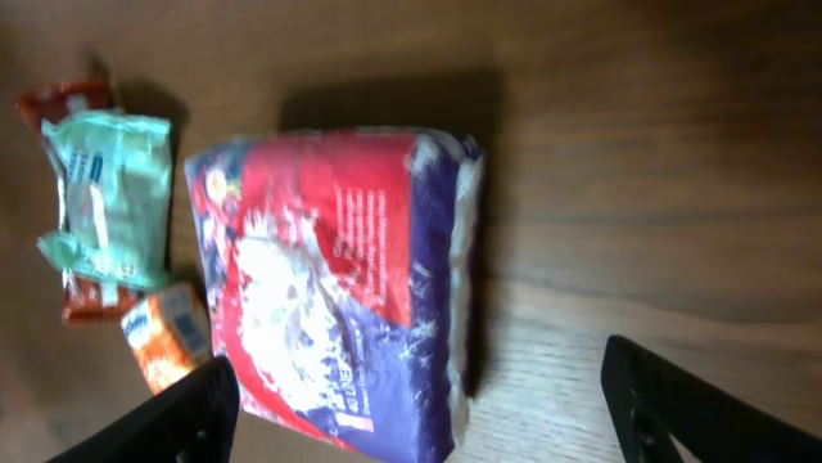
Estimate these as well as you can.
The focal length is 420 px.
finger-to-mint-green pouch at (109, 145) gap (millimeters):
240
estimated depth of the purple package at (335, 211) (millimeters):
145
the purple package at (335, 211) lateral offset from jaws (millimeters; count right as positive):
-25
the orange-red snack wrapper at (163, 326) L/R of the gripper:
left
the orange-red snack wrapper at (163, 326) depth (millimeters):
257
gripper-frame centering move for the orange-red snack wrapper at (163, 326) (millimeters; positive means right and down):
(-152, 90)
